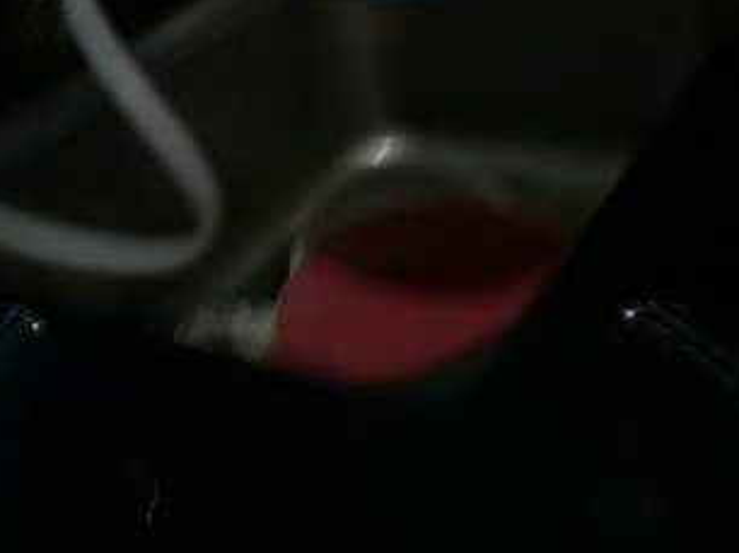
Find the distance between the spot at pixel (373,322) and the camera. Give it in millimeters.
636
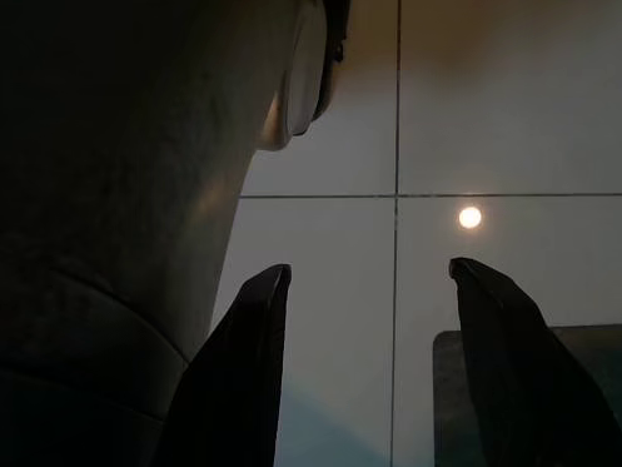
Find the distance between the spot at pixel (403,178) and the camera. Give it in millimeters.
593
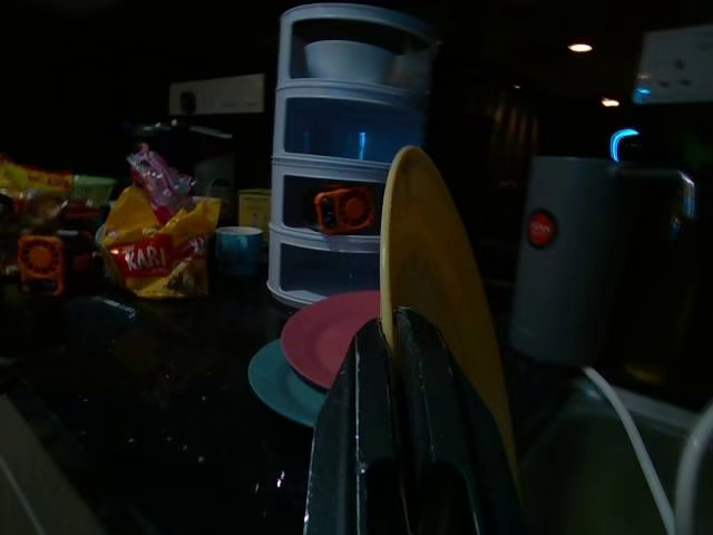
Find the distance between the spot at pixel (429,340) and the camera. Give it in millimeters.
88
